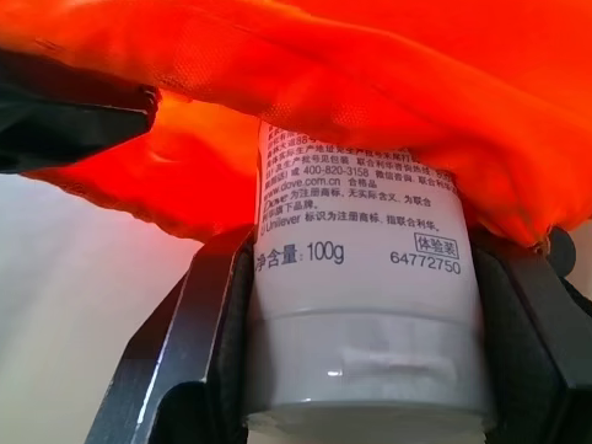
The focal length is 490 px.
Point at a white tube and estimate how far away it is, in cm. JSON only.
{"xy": [366, 349], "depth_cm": 6.3}
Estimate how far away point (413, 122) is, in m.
0.07
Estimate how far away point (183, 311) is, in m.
0.07
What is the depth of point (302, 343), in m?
0.06
